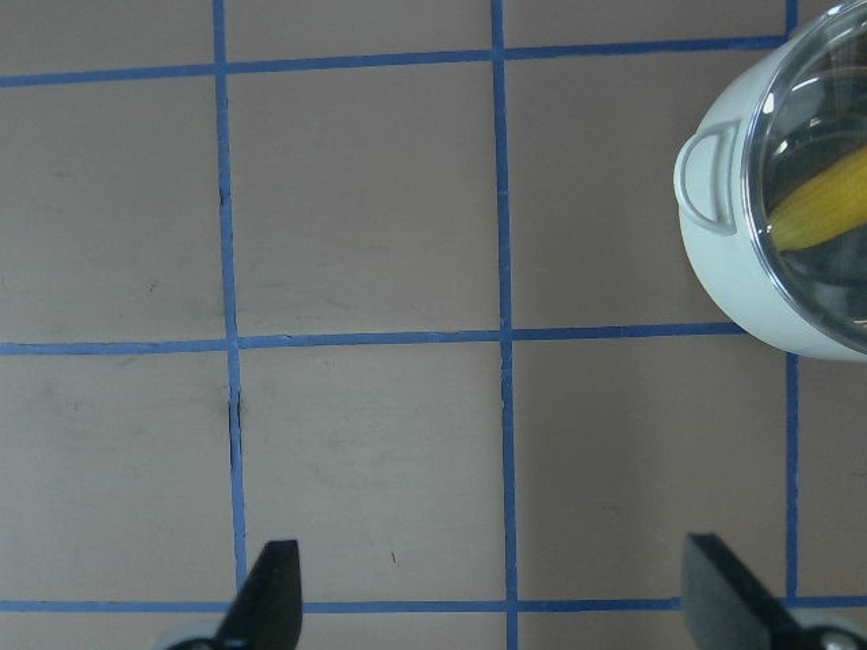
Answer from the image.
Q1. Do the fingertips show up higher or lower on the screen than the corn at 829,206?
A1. lower

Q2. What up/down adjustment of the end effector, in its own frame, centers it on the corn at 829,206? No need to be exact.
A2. 11 centimetres up

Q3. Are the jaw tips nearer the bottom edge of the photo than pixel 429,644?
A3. no

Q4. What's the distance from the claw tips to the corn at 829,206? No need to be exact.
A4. roughly 41 centimetres

